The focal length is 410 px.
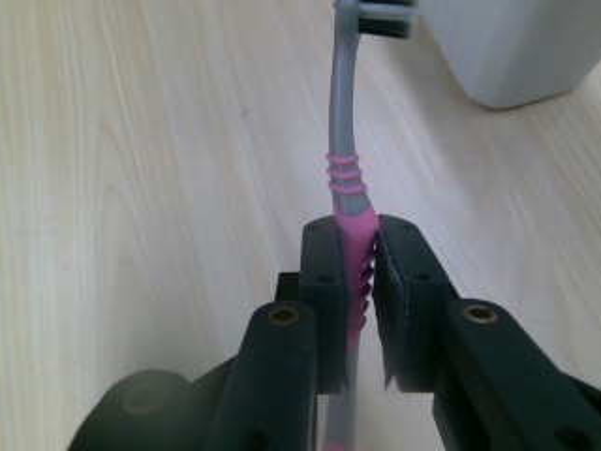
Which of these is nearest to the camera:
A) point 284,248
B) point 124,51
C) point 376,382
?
point 376,382

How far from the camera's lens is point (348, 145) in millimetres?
93

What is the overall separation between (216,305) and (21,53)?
215 millimetres

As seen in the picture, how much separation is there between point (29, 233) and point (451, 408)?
23.0cm

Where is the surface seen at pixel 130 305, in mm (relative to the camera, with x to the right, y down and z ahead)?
(-82, 39, 201)

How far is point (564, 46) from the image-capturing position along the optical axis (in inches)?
6.53

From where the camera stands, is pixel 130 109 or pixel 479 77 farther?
pixel 130 109

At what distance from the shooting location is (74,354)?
196 mm

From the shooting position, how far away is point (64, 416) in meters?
0.19

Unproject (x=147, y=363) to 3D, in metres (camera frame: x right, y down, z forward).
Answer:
(-0.070, 0.063, 0.190)

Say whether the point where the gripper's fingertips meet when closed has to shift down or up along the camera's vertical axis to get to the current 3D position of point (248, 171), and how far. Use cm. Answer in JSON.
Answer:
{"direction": "up", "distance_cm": 3.5}

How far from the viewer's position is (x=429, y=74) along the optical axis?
8.83 inches

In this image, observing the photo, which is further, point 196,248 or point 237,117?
point 237,117

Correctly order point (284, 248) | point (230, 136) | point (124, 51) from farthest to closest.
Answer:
point (124, 51), point (230, 136), point (284, 248)

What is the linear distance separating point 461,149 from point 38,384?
0.23m

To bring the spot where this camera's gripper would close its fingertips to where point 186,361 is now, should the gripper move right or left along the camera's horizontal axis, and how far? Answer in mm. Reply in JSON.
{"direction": "left", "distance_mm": 66}

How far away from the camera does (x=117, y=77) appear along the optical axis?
25.2 centimetres

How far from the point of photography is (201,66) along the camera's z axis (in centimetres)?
24.8

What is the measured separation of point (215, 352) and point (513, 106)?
19.1cm

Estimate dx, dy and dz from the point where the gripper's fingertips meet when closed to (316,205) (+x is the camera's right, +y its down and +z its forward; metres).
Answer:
(-0.006, -0.016, 0.095)

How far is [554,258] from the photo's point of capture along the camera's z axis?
0.18 metres

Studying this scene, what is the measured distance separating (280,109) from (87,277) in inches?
5.26

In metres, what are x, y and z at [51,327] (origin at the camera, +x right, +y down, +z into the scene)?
(-0.120, 0.049, 0.202)

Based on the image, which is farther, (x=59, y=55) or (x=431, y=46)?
(x=59, y=55)

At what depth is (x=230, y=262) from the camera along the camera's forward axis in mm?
202

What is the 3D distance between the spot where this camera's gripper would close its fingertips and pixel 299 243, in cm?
9.1

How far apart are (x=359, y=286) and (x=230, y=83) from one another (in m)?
0.18
